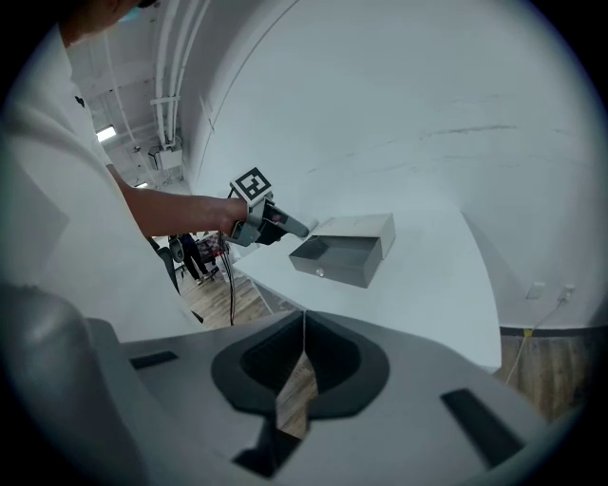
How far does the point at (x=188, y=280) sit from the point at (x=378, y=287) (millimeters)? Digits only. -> 3952
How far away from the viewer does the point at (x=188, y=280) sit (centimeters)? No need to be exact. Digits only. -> 281
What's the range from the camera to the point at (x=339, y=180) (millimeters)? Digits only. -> 686
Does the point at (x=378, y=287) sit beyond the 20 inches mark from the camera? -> no
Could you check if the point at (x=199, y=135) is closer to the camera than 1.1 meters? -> no
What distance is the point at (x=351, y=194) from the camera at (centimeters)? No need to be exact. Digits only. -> 68
